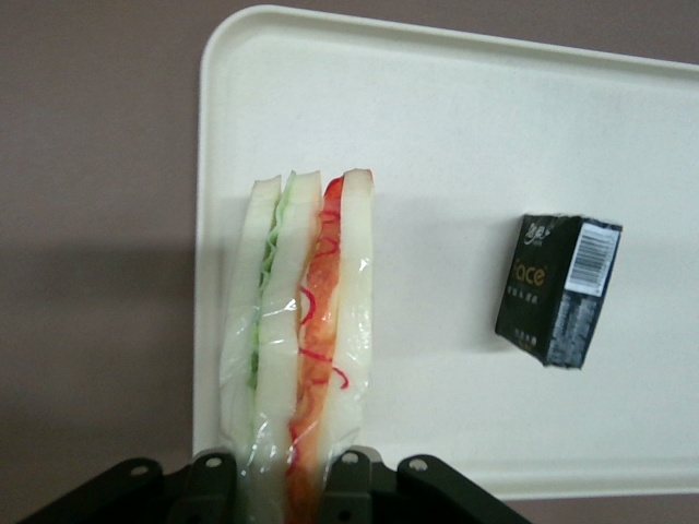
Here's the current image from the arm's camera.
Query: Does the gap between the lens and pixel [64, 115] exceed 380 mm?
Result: no
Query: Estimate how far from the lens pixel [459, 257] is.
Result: 249 mm
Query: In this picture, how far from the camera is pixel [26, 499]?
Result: 232 mm
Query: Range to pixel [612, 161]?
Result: 255 mm
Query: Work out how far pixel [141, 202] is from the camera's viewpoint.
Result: 222 mm
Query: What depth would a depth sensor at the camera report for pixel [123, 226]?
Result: 222 mm
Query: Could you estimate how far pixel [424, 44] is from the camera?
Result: 231 mm
